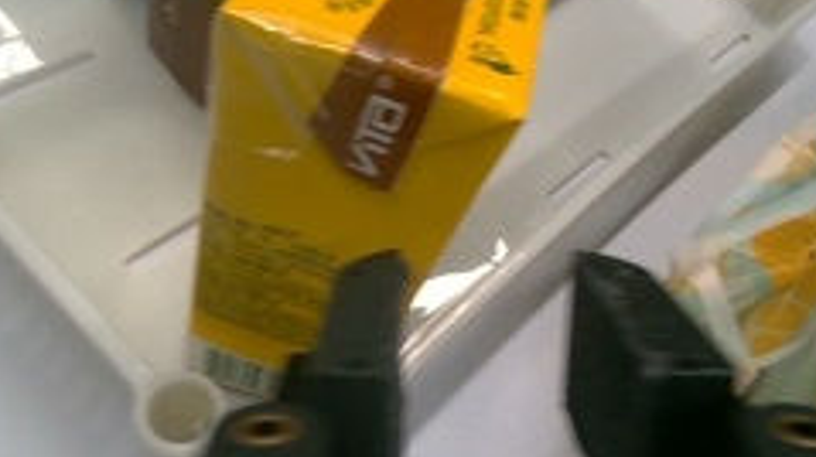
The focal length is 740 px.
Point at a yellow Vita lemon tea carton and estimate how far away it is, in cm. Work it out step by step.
Location: (380, 18)
Endpoints: (217, 127), (499, 153)
Apparent span = sqrt((499 - 217)^2 + (153 - 127)^2) = 283 px
Actual span: about 3.9 cm
Depth = focal length * actual span / apparent span = 740 * 3.9 / 283 = 10.2 cm
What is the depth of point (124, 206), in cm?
19.5
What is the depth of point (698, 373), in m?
0.08
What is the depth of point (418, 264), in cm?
10.6
